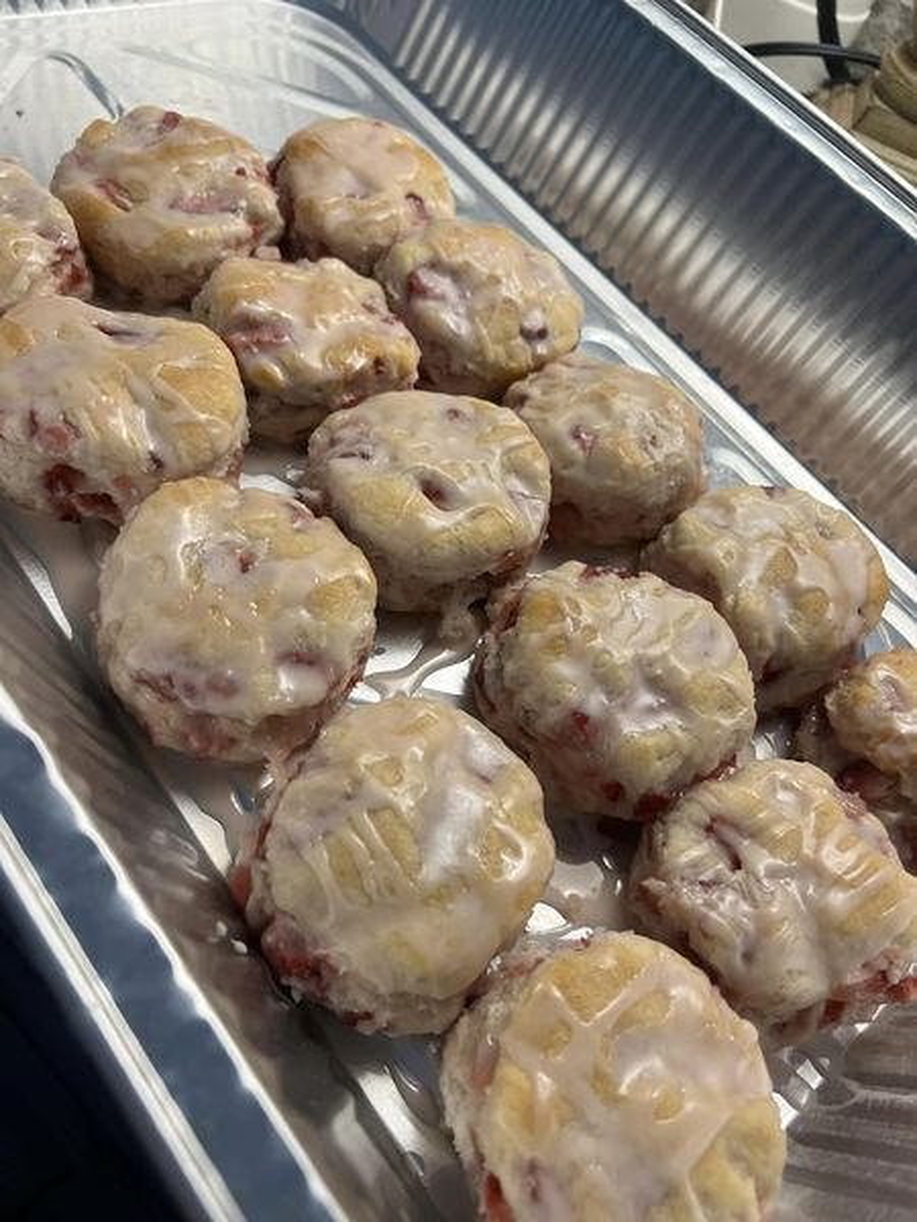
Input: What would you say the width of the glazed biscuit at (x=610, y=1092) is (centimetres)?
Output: 6.8 centimetres
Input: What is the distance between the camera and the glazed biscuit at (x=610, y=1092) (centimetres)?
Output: 35.9 centimetres
